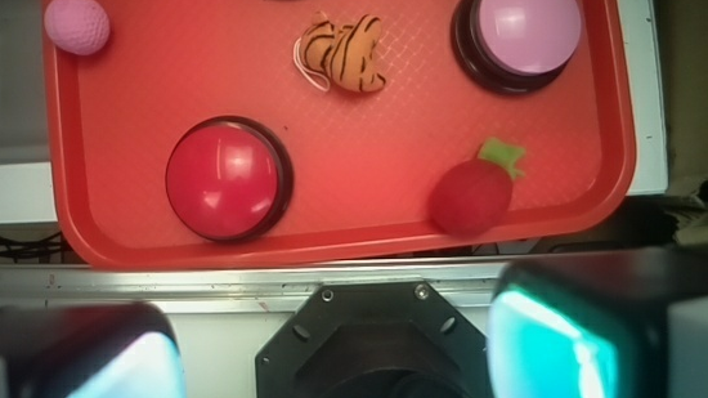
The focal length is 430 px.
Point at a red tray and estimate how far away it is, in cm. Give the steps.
Pixel: (200, 49)
Edges: (47, 69), (620, 45)
Apparent size = sqrt((620 - 47)^2 + (69 - 45)^2) = 574 px
True size ≈ 40.0 cm
Depth = focal length * true size / apparent size = 430 * 40.0 / 574 = 30.0 cm
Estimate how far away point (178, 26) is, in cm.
29.3
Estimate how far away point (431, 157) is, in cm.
29.5
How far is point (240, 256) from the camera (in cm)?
27.7
